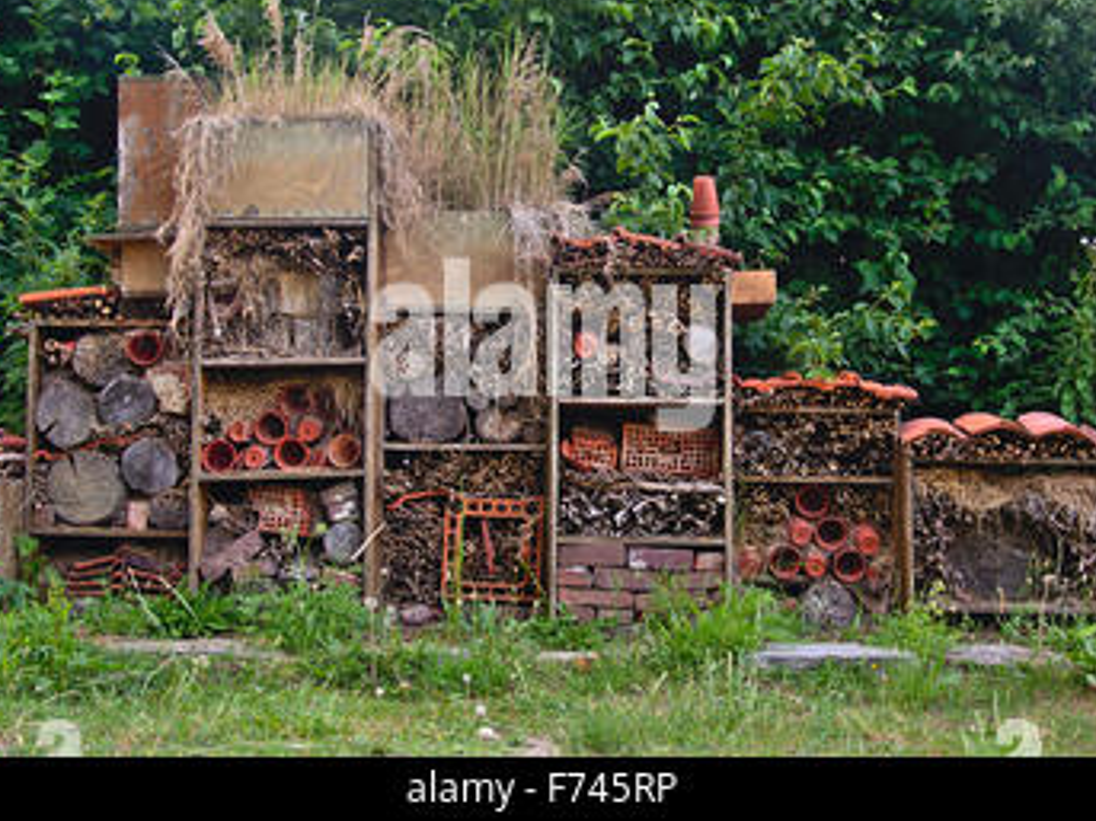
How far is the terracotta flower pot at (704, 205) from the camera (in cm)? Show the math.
Edges: (704, 175), (704, 228)
Actual size ~ 28.5 cm
Size in pixels = 228 - 175 = 53 px
Focal length ~ 1130 px
Depth = focal length * actual size / size in pixels = 1130 * 28.5 / 53 = 607.6 cm
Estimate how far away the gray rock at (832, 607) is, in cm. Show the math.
Edges: (799, 606), (858, 606)
Actual size ~ 29.5 cm
Size in pixels = 858 - 799 = 59 px
Depth = focal length * actual size / size in pixels = 1130 * 29.5 / 59 = 565.0 cm
